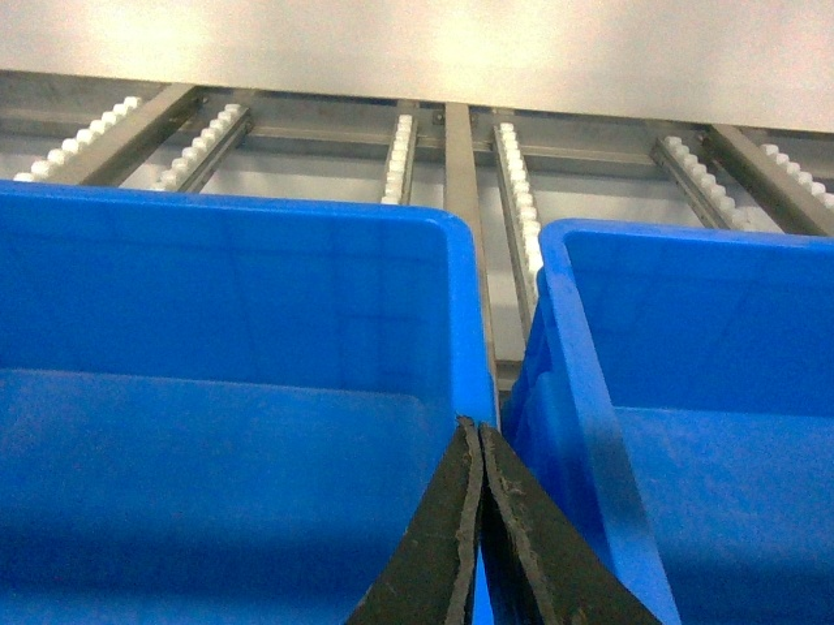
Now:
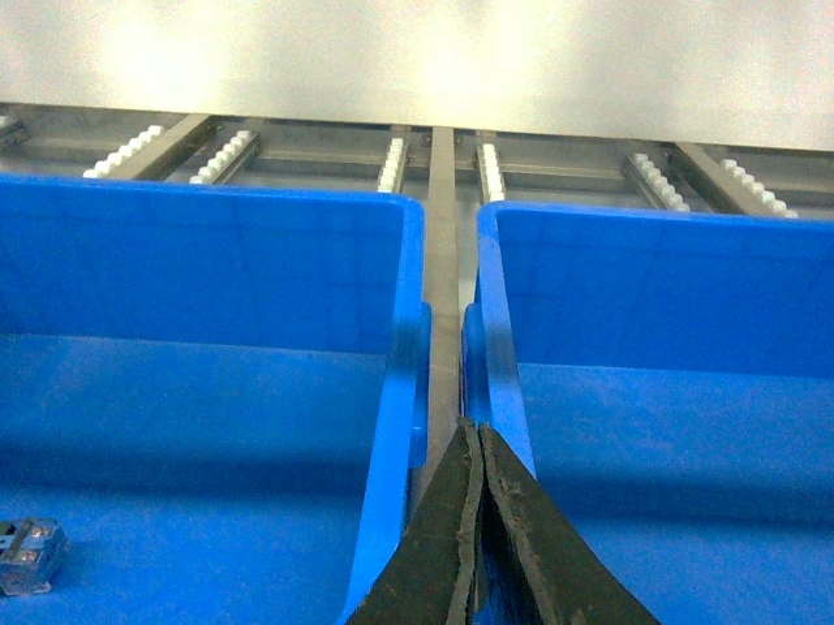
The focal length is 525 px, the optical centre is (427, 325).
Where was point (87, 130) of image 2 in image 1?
[55, 100]
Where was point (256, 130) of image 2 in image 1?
[246, 104]
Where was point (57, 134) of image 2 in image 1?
[20, 104]
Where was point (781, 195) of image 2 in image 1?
[830, 187]
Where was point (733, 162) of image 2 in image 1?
[774, 147]
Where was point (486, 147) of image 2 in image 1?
[504, 127]
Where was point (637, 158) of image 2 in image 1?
[670, 141]
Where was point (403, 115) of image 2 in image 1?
[410, 87]
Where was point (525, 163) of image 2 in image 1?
[547, 145]
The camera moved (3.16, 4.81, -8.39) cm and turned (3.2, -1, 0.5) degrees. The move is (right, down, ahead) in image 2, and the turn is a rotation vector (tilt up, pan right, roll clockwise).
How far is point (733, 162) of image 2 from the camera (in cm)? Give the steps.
Match in image 1: (774, 147)
Lens distortion: small
With the camera's turn undone = (774, 147) rotated by (-3.2, 1, -0.5) degrees = (780, 174)
Disparity in x = 780 - 733 = 47 px
Pixels from centre = 780 - 427 = 353 px
Depth = (focal length * move right - pixels from centre * move ahead) / disparity = (525 * 3.16 - 353 * (-8.39)) / 47 = (1659 - (-2961.67)) / 47 = 4620.67 / 47 = 98.3 cm
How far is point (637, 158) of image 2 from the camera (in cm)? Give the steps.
Match in image 1: (670, 141)
Lens distortion: small
With the camera's turn undone = (670, 141) rotated by (-3.2, 1, -0.5) degrees = (675, 170)
Disparity in x = 675 - 637 = 38 px
Pixels from centre = 675 - 427 = 248 px
Depth = (focal length * move right - pixels from centre * move ahead) / disparity = (525 * 3.16 - 248 * (-8.39)) / 38 = (1659 - (-2080.72)) / 38 = 3739.72 / 38 = 98.4 cm
